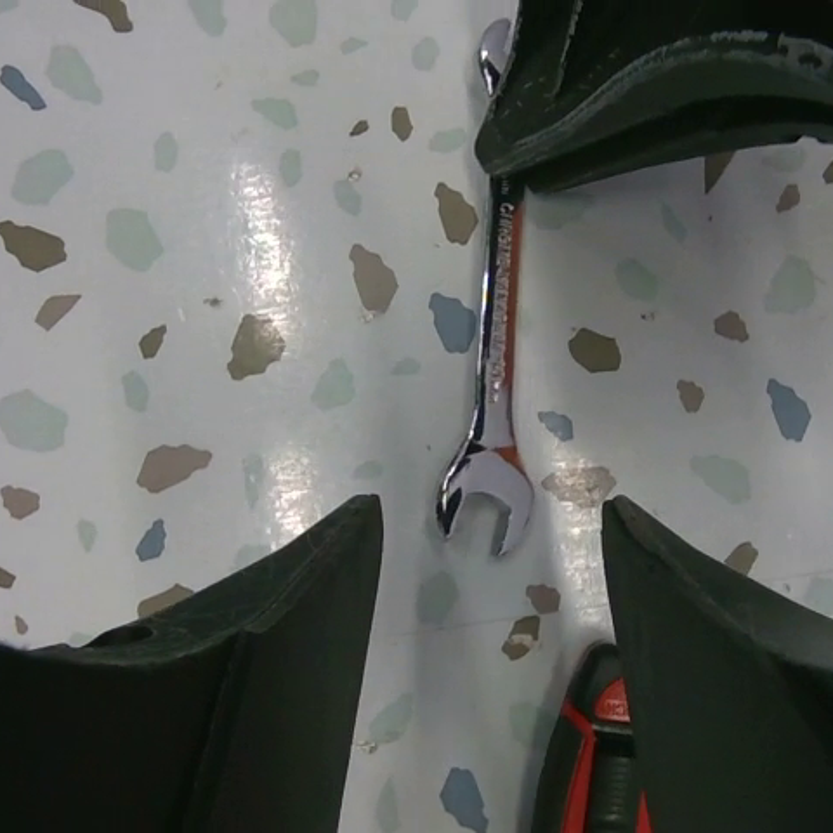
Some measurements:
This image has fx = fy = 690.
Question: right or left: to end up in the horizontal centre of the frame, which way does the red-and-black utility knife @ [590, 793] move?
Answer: left

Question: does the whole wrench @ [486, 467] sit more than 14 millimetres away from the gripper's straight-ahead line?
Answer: yes

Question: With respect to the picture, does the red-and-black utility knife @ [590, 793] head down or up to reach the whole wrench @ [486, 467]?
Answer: up

